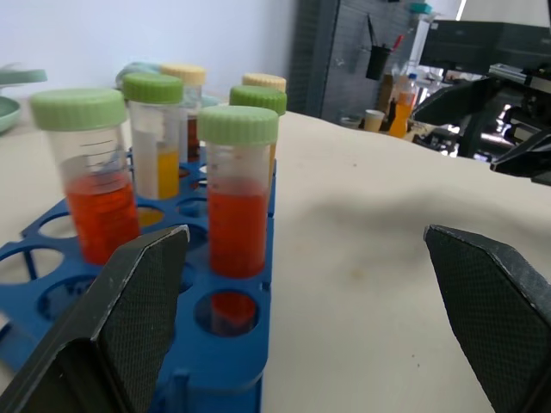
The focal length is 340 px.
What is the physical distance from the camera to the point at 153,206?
215mm

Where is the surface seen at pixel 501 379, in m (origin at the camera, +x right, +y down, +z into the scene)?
(0.045, 0.035, 0.068)

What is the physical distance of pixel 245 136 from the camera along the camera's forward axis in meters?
0.14

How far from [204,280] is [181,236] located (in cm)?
7.1

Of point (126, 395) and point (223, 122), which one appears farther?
point (223, 122)

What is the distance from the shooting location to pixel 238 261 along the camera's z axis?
6.40 inches

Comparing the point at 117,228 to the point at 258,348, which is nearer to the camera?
the point at 258,348

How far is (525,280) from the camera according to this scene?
0.215ft

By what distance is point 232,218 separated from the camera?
15.6 centimetres

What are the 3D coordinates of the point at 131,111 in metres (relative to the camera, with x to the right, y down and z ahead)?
(-0.085, -0.056, 0.199)

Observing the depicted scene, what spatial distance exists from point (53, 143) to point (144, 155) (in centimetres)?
7.4

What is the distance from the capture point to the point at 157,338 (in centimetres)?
7.6

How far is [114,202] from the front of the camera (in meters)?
0.15

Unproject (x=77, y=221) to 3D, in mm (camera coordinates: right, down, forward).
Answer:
(-89, 7, 153)

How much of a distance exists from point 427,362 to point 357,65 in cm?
116.1

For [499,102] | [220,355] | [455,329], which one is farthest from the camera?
[499,102]

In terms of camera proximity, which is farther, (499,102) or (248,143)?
(499,102)

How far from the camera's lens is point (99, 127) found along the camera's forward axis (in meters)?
0.13

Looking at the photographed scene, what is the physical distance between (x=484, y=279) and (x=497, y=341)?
0.042ft

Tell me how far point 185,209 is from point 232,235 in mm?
74

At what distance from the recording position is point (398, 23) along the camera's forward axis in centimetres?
130.3

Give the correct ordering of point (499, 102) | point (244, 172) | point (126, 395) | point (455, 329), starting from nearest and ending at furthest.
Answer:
point (126, 395) → point (455, 329) → point (244, 172) → point (499, 102)
